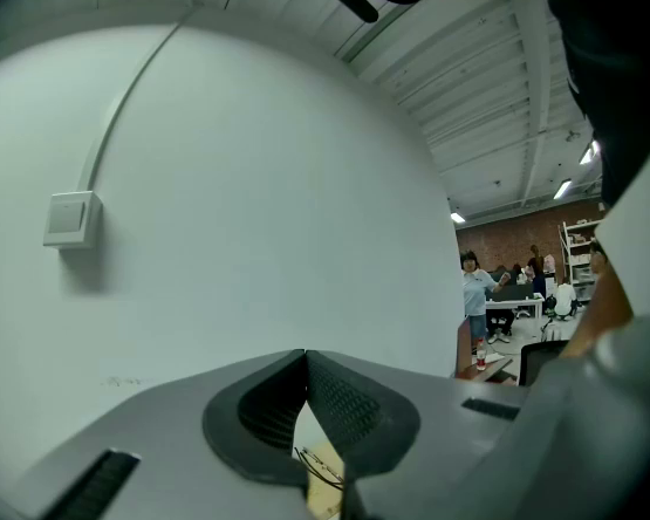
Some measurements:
the point at column 339, row 314 z-depth (cm): 44.2
the point at column 179, row 363 z-depth (cm): 21.3
the point at column 299, row 205 z-depth (cm): 41.6
the point at column 195, row 121 z-depth (cm): 27.6
the point at column 409, row 254 z-depth (cm): 73.5
the point at column 416, row 209 z-depth (cm): 87.6
depth of the point at column 166, row 196 (cm): 23.8
